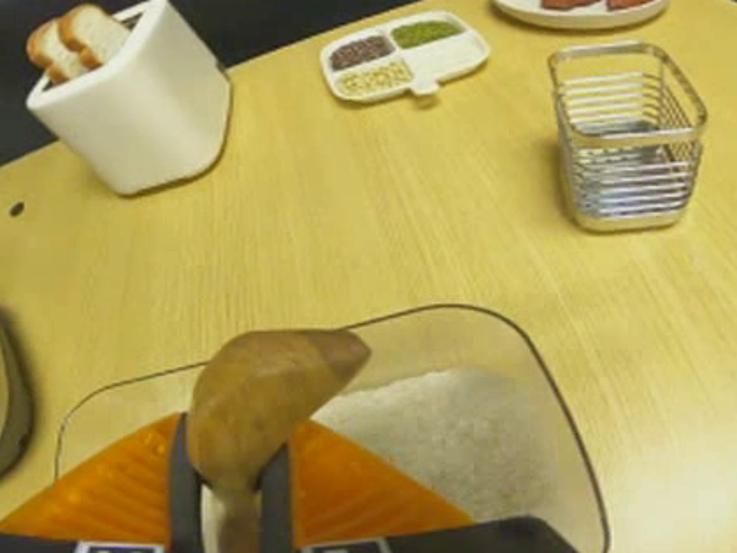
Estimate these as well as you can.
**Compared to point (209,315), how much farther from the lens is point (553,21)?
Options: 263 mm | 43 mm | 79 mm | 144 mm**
79 mm

